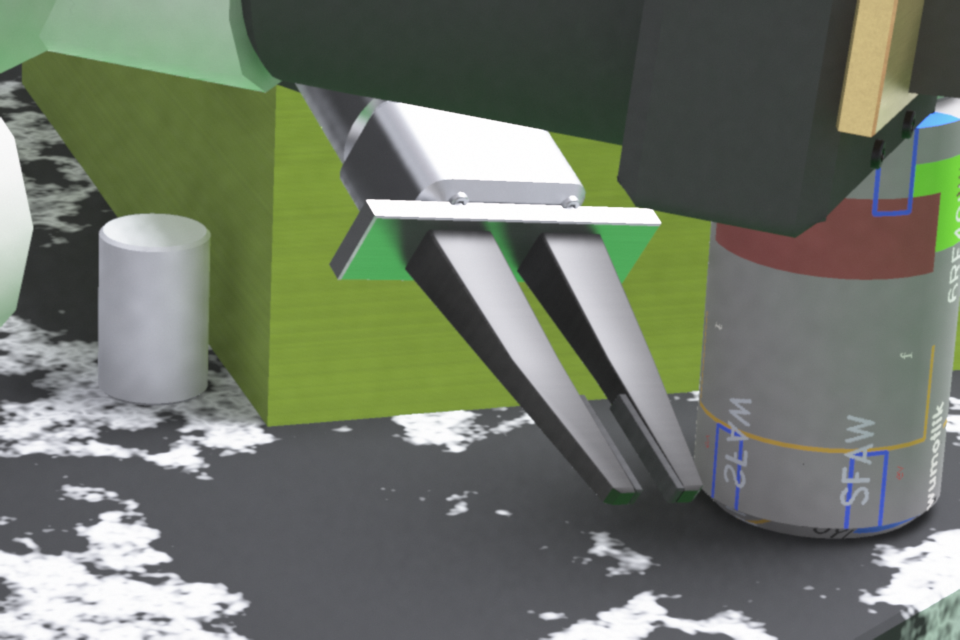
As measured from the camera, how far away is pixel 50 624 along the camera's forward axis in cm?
97.3

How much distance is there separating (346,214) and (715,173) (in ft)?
1.920

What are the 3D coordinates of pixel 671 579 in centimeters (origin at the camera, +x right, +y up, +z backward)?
(5.7, -7.7, -102.1)

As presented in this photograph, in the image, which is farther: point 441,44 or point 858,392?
point 858,392

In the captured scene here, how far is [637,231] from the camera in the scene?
0.841 meters

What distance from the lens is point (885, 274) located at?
102.0 centimetres

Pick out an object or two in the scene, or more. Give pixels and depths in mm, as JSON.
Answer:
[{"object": "jar", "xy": [837, 352], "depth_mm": 1027}]

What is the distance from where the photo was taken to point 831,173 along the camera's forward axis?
0.522m

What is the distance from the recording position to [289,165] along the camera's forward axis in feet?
3.577

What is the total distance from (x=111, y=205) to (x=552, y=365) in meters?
0.555

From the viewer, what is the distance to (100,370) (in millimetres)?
1138

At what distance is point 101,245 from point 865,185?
10.38 inches

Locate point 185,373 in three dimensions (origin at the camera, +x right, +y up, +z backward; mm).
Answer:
(-97, -18, -1131)

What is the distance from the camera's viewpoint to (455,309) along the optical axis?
2.620ft

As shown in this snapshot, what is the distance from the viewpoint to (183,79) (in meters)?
1.196

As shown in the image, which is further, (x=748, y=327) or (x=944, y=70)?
(x=748, y=327)

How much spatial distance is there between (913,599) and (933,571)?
0.023m

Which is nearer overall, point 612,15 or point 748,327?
point 612,15
